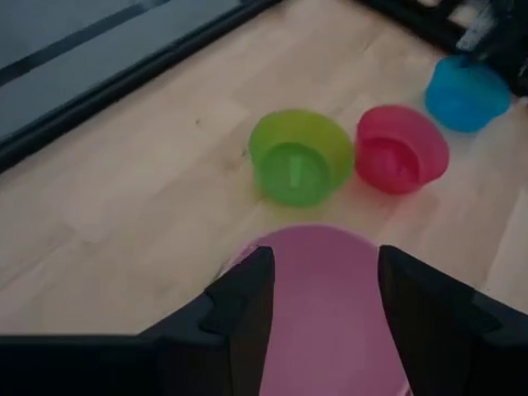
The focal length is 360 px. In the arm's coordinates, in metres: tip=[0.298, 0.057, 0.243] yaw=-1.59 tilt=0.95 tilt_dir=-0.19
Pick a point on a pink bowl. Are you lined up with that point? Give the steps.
Pink bowl: pixel (326, 274)
Spot straight below the gripper: (244, 376)
Gap right in the picture ≈ 0.064 m
Gap up in the picture ≈ 0.082 m
Picture right, in the arm's axes = (cos(yaw), sin(yaw)) = (cos(-1.59), sin(-1.59)) = (-0.019, -1.000)
Picture up, in the arm's axes = (-sin(yaw), cos(yaw)) = (1.000, -0.019)
Move = gap right × picture right + gap up × picture up = 0.064 × (-0.019, -1.000) + 0.082 × (1.000, -0.019) = (0.081, -0.066) m
Goal = tip + move = (0.298, 0.057) + (0.081, -0.066) = (0.379, -0.009) m
Distance to move = √(0.081² + (-0.066)²) = 0.104 m
Lined up (within 0.02 m)? 0.104 ≥ 0.02, so no
